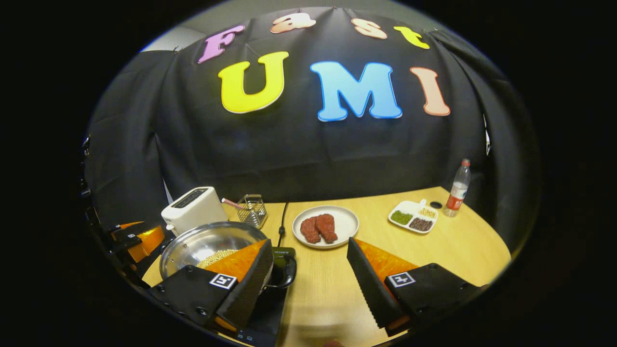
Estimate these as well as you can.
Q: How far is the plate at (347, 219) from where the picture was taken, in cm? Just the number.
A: 47.9
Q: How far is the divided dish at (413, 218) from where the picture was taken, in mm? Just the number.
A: 407
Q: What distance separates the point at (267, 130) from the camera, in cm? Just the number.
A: 58.1
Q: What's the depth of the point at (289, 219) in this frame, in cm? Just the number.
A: 53.1
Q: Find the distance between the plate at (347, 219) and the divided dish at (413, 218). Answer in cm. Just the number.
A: 22.8
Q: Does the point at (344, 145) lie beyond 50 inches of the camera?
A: no
